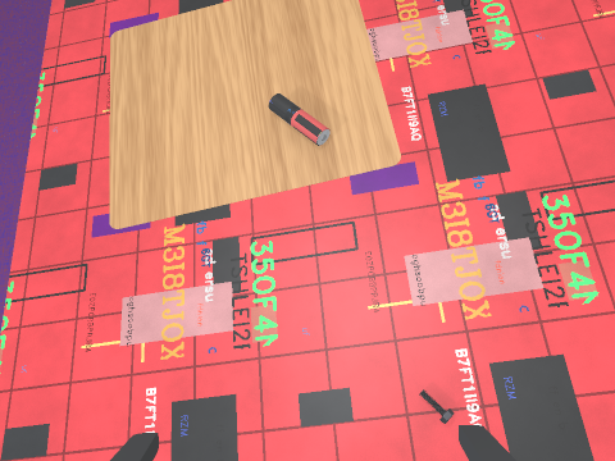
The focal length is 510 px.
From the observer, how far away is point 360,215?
1.433 feet

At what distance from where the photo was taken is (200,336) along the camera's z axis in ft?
1.384

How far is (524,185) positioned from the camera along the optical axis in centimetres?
42.0

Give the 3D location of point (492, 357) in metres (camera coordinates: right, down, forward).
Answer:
(0.137, 0.094, 0.373)

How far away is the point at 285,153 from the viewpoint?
47.5 centimetres

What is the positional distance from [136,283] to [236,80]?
22.6cm

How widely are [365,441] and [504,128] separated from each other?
286mm

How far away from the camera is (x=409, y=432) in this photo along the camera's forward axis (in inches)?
14.35

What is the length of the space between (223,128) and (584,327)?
35.8 centimetres

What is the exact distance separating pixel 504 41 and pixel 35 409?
0.529m

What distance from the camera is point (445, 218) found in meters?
0.422

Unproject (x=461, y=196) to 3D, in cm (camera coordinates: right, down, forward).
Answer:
(13.1, -2.9, 42.6)

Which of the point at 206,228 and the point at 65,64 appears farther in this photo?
the point at 65,64

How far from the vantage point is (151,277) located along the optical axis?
0.451 m

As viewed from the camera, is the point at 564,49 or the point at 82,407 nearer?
the point at 82,407

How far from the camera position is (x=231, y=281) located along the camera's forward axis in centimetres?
43.6

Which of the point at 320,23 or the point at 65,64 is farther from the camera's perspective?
the point at 65,64
